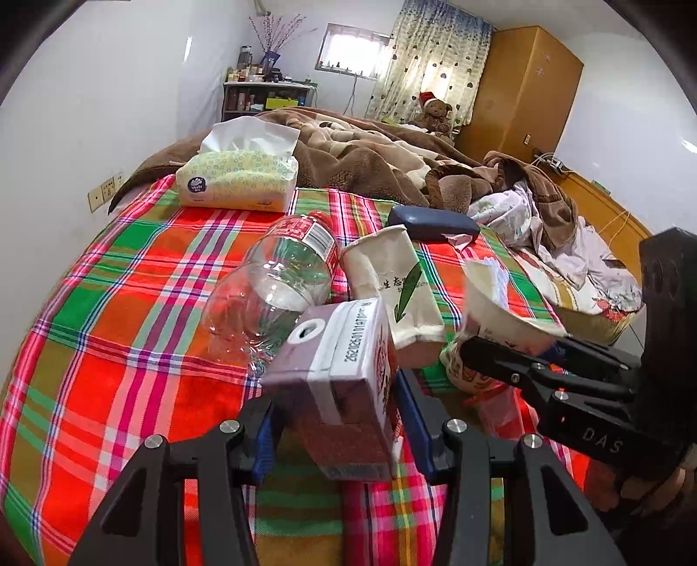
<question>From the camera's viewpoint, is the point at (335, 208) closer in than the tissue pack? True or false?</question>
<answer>false</answer>
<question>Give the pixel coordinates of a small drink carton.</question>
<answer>(344, 370)</answer>
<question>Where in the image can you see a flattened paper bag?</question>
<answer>(397, 283)</answer>
